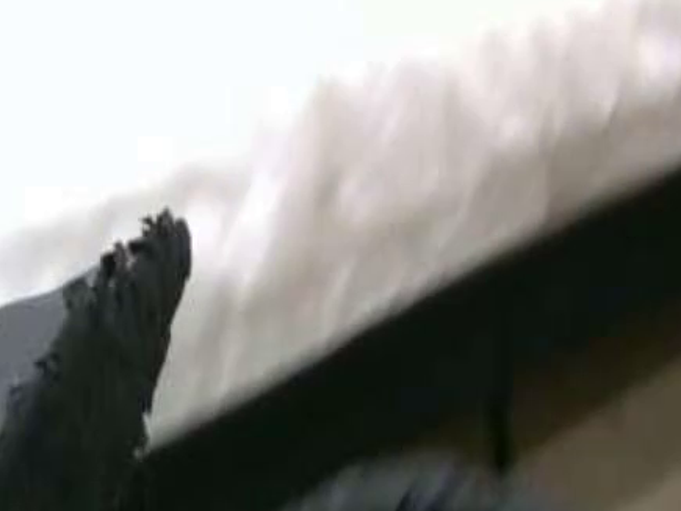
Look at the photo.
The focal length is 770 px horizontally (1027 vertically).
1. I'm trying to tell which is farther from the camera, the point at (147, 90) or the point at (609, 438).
point at (609, 438)
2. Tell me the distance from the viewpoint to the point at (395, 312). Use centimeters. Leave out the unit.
80
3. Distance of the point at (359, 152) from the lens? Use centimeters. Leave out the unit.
70
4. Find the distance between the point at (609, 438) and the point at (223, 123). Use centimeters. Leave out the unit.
72
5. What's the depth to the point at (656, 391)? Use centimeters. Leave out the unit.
116
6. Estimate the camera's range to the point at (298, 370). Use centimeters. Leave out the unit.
77
